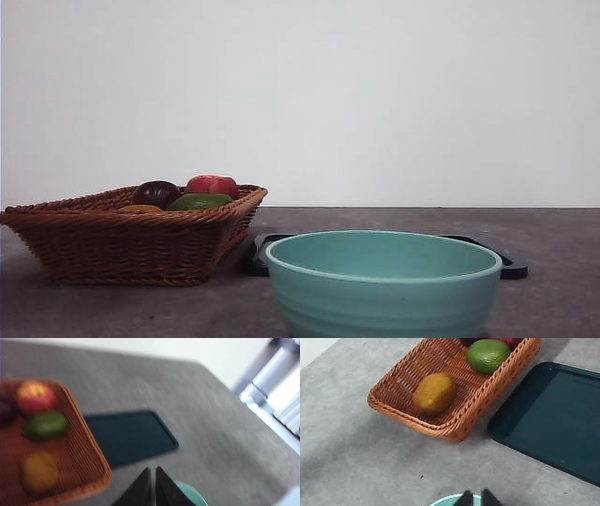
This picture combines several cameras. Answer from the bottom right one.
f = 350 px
Relative to the hand, does the golden fruit near (434,392) fall on the left or right?
left
How far ahead, along the approach direction, is the green fruit near (488,356) from the gripper fingers, in metres?
0.414
How far in front of the end effector tip, along its axis, is the golden fruit near (434,392), in metres?
0.386
I need to center on the green fruit near (488,356). Shift left or right?
right
